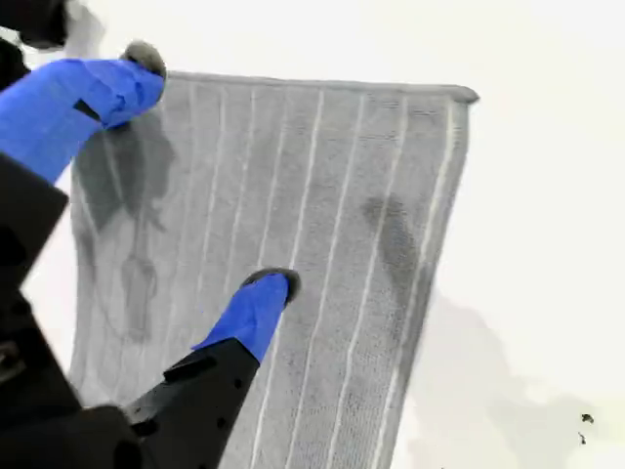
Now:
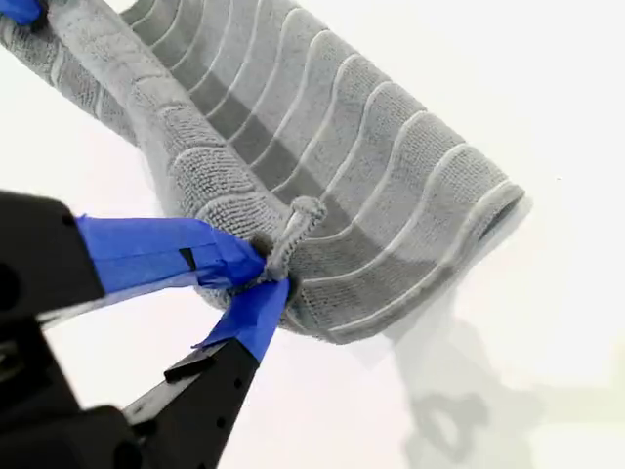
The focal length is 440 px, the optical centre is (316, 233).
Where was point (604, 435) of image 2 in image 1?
out of view
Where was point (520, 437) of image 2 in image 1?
out of view
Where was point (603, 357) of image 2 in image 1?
out of view
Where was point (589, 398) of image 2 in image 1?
out of view
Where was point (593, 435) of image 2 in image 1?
out of view
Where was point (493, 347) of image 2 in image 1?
out of view
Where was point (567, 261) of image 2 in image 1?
out of view
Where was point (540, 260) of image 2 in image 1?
out of view
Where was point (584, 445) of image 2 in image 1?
out of view
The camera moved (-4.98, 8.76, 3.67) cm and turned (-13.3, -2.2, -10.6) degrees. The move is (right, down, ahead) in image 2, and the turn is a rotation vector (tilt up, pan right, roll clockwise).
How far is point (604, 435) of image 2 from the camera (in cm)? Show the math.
Same point in image 1: out of view, so can't triangulate
Depth by eye ≈ 17.5 cm
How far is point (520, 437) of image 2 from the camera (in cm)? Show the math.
Same point in image 1: out of view, so can't triangulate
Depth by eye ≈ 19.6 cm
